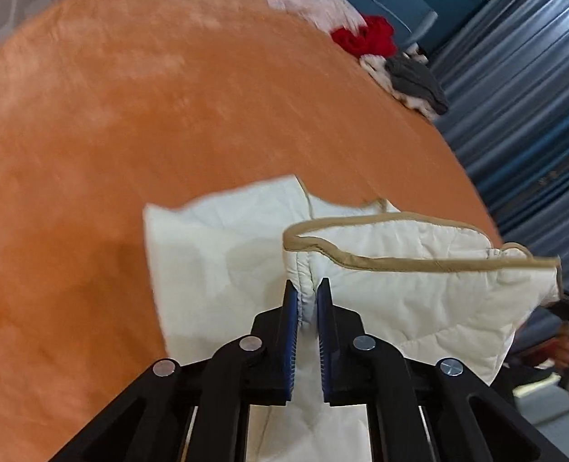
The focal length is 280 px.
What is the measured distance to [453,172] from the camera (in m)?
1.04

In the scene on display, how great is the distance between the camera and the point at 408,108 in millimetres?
1194

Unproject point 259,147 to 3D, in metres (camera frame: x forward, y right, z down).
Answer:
(0.391, -0.037, -0.120)

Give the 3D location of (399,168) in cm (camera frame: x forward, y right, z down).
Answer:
(65.9, 29.0, -15.7)

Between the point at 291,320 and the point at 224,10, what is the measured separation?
881mm

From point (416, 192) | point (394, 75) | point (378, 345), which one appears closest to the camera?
point (378, 345)

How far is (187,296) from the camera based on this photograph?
0.22 metres

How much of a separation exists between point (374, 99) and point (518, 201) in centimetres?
120.9

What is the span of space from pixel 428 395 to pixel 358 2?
2.00 metres

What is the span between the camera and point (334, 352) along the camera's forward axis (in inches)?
3.08

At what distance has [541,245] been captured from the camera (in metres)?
1.12

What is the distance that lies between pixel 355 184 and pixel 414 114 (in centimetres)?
101.8

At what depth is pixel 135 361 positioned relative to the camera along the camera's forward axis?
17.4cm

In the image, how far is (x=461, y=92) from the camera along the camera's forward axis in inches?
64.32

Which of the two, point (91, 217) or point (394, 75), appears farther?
point (394, 75)

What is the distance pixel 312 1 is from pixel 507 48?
153.8cm

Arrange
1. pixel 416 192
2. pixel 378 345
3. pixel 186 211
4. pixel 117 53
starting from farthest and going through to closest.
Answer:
pixel 416 192, pixel 117 53, pixel 186 211, pixel 378 345

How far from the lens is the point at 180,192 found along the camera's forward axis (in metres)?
0.28

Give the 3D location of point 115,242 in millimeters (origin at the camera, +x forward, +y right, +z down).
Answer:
(212, -147, 11)

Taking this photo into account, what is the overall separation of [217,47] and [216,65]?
0.270ft

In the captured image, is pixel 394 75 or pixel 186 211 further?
pixel 394 75

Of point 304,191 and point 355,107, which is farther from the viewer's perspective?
point 355,107

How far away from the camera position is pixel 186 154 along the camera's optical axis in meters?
0.31
